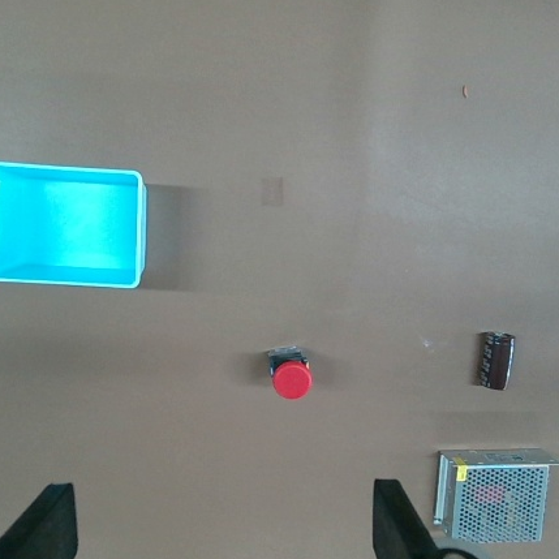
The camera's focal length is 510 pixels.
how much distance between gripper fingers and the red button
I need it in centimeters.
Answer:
34.2
